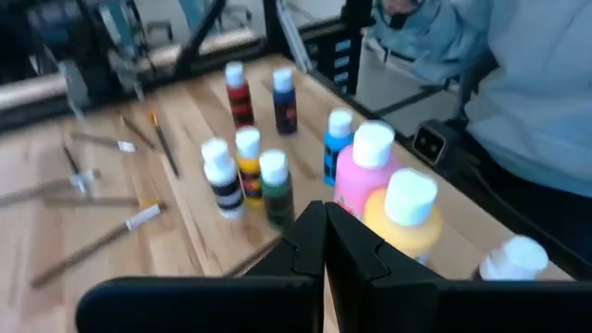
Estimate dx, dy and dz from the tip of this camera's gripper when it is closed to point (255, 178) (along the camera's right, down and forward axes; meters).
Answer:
(-0.058, -0.009, 0.231)

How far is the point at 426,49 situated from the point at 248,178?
59.0 cm

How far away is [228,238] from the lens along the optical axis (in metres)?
0.345

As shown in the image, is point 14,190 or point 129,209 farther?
point 14,190

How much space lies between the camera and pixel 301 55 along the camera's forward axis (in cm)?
62.0

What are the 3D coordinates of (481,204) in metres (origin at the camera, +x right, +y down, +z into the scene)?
(0.223, 0.044, 0.362)

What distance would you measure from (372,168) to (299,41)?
1.584ft

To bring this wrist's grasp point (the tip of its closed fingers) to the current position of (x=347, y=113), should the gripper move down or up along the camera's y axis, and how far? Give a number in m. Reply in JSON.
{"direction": "up", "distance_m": 0.082}

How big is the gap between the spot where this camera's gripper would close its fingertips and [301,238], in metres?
0.035

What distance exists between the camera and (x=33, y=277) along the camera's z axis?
32.0cm

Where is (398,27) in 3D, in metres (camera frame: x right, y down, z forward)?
(0.230, -0.326, 0.684)

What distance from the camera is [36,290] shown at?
30.9 cm

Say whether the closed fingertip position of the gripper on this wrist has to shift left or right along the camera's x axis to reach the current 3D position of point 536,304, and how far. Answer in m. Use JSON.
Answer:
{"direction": "right", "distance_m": 0.018}

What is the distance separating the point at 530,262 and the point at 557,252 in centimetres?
15.8

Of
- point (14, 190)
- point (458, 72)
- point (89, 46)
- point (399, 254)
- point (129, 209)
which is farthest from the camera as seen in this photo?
point (458, 72)

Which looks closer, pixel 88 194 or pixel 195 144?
pixel 88 194

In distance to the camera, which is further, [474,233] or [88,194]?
[88,194]

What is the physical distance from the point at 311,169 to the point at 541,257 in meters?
0.267

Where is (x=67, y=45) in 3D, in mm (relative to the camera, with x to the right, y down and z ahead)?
(-371, -198, 476)

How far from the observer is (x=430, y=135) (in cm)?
38.7

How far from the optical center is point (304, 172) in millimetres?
414

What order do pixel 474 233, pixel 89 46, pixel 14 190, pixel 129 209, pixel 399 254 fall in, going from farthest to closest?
1. pixel 89 46
2. pixel 14 190
3. pixel 129 209
4. pixel 474 233
5. pixel 399 254

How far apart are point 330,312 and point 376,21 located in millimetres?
715

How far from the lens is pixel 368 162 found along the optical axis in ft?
0.706

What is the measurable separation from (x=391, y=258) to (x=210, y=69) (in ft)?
2.097

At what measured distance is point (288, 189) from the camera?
305 mm

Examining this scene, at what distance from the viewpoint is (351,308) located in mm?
71
